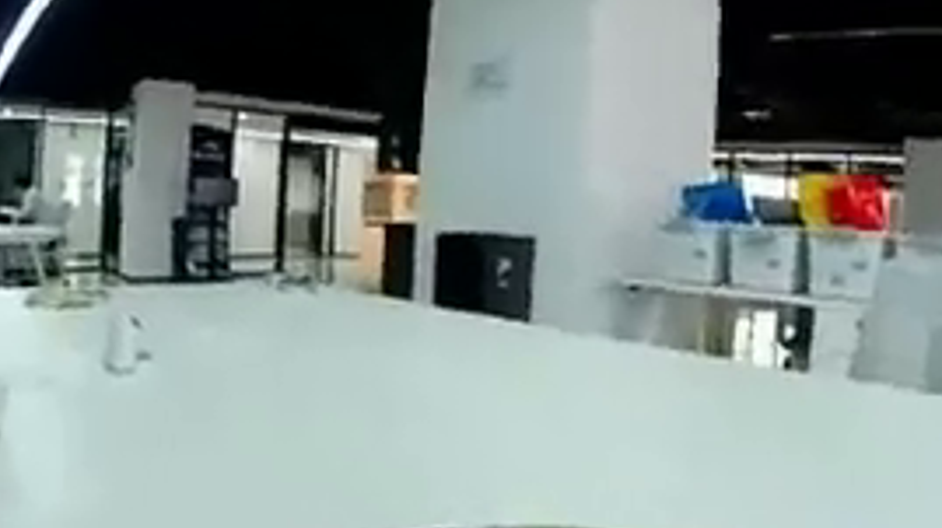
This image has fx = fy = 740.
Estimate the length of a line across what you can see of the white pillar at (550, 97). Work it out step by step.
True span ≈ 137.9 cm
Endpoints: (429, 88), (711, 111)
Span in the image = √((711 - 429)² + (111 - 88)²) = 283 px
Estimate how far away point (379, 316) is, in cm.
136.9
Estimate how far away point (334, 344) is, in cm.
106.4
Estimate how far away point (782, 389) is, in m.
0.888
